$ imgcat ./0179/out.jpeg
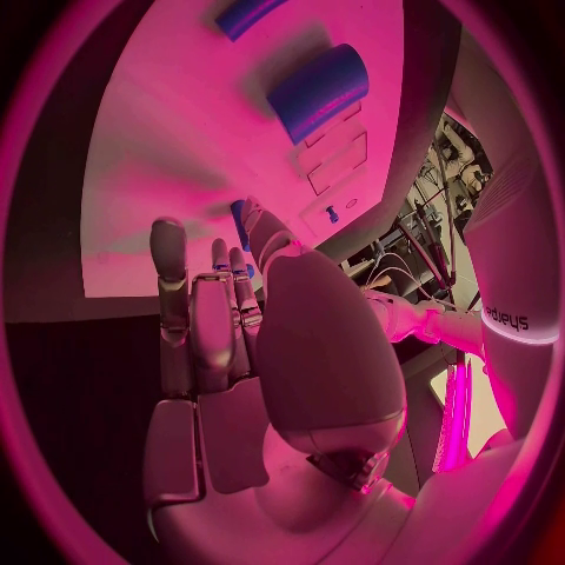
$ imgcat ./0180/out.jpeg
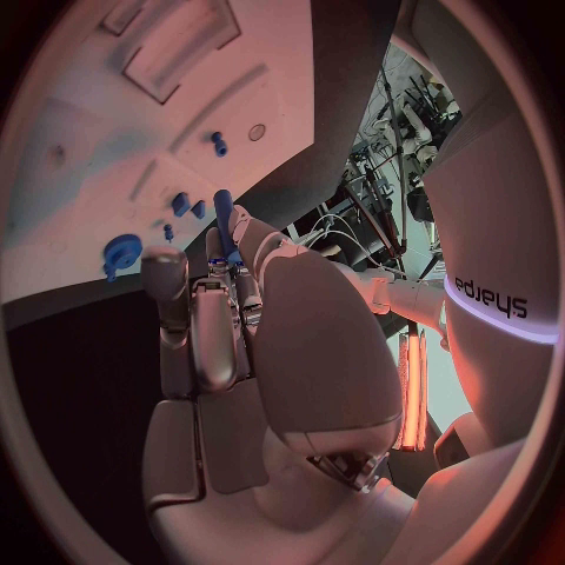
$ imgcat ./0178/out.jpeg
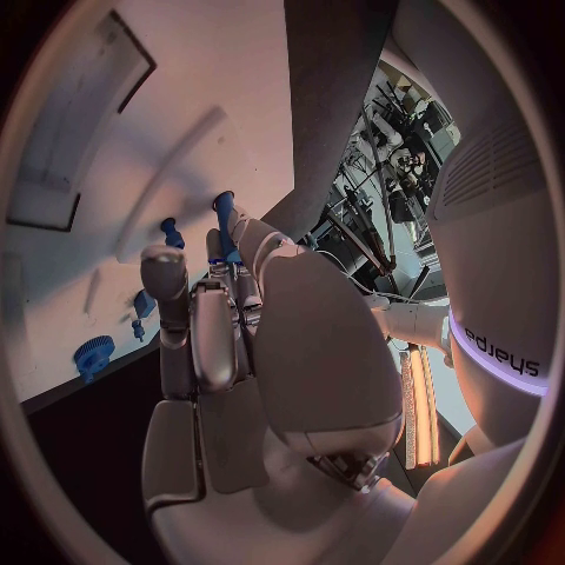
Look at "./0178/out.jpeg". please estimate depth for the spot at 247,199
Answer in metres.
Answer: 0.166 meters
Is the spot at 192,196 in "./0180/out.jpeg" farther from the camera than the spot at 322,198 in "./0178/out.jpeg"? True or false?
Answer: False
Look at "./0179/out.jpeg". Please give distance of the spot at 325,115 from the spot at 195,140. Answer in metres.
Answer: 0.086 meters
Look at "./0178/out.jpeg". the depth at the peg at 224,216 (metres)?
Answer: 0.117 meters
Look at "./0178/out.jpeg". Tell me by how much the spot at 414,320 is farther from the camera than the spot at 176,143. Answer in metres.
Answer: 0.255 meters
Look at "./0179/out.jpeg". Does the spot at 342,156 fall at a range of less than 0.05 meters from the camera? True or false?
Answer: False
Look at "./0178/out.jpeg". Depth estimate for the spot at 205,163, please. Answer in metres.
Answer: 0.090 meters
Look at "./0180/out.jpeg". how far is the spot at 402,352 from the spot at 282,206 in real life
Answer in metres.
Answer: 0.657 meters
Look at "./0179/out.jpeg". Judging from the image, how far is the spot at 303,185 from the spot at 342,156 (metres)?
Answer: 0.057 meters
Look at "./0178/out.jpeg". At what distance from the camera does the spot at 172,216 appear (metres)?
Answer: 0.100 meters
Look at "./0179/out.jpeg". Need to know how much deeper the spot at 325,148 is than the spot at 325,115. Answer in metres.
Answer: 0.043 meters
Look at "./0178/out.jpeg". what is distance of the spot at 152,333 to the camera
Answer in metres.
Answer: 0.257 meters
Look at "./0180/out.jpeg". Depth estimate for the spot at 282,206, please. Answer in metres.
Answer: 0.450 meters
